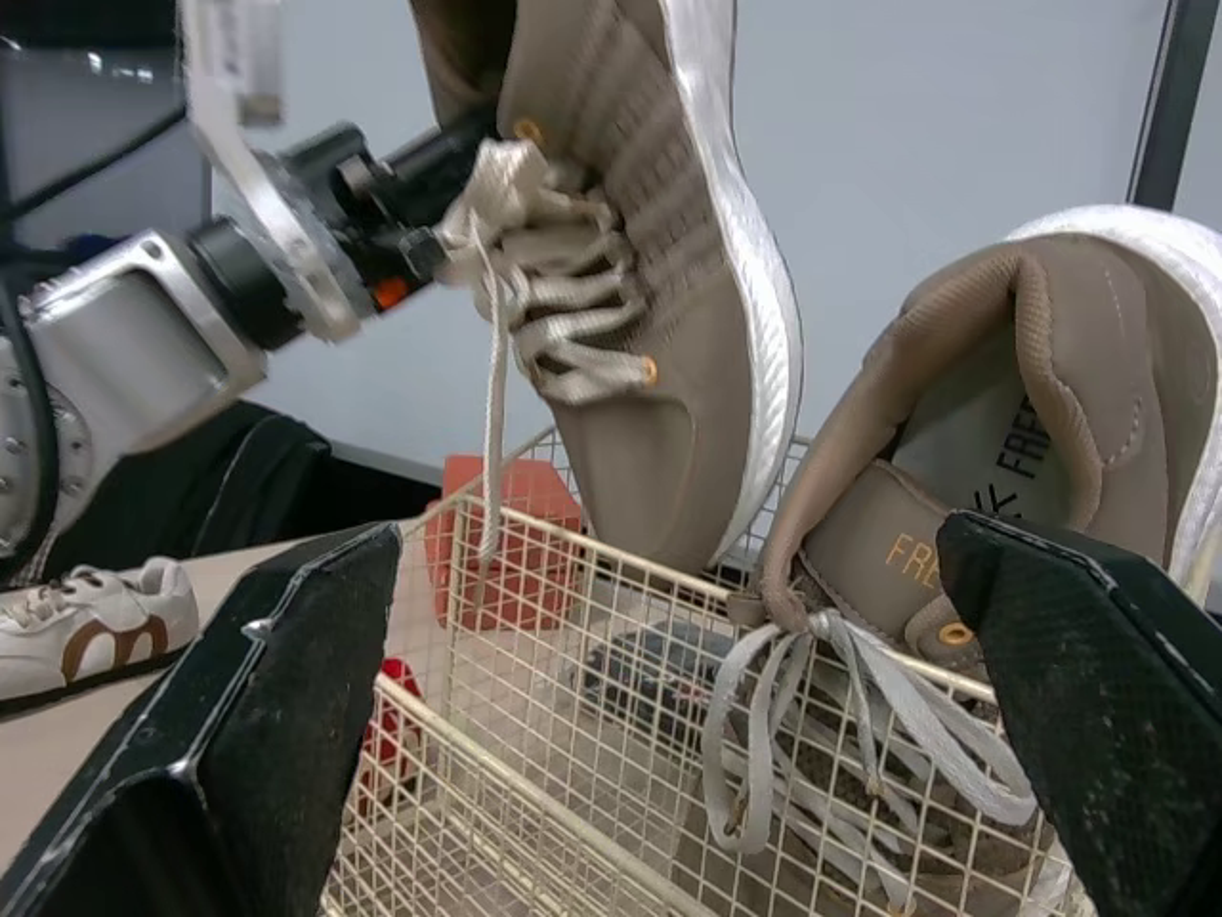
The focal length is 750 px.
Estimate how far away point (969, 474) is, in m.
0.20
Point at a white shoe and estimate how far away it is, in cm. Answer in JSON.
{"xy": [83, 631], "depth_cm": 44.5}
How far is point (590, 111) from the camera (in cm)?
19.6
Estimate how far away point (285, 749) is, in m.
0.07
